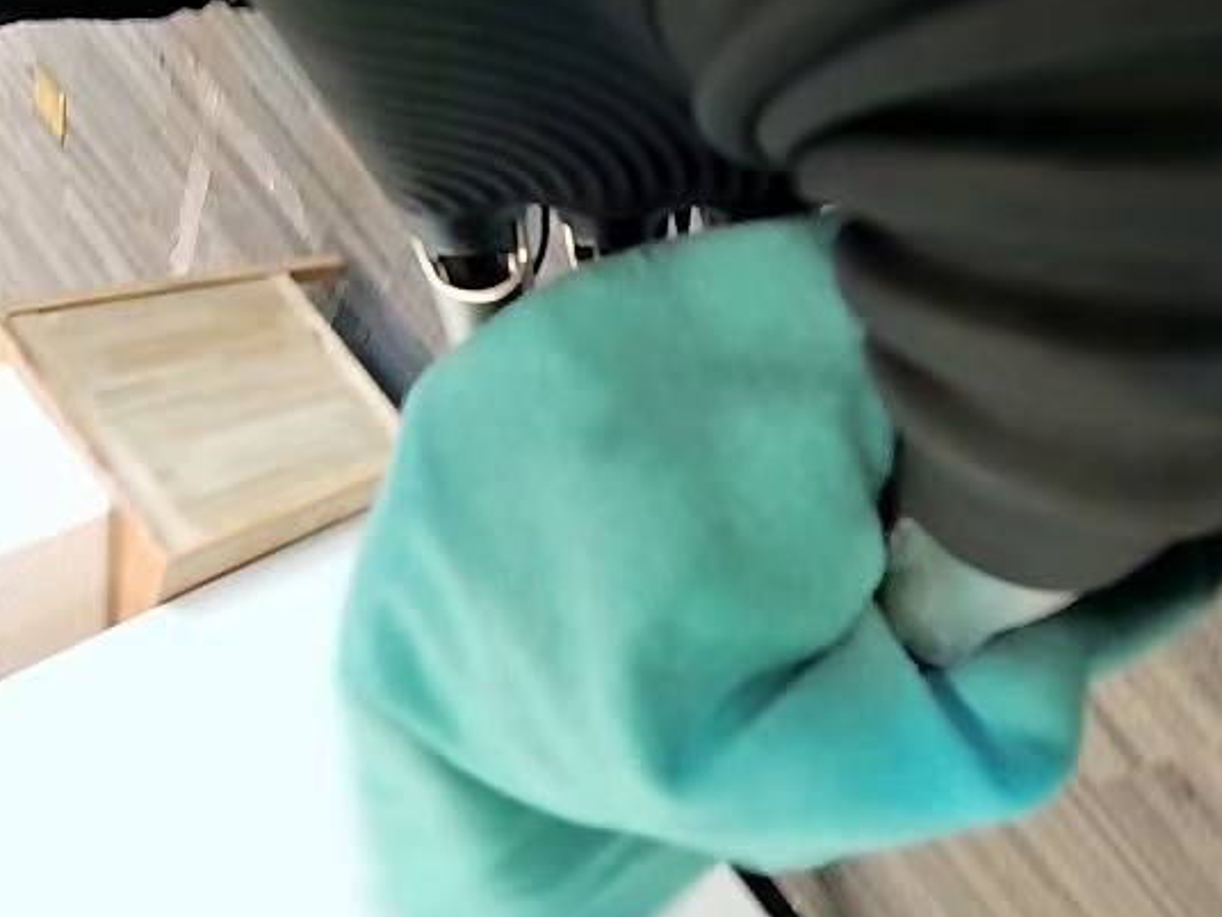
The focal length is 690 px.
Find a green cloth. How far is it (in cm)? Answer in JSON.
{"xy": [621, 566], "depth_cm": 8.4}
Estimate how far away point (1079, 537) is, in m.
0.07
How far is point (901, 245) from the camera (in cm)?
6.1
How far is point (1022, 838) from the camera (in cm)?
80.8
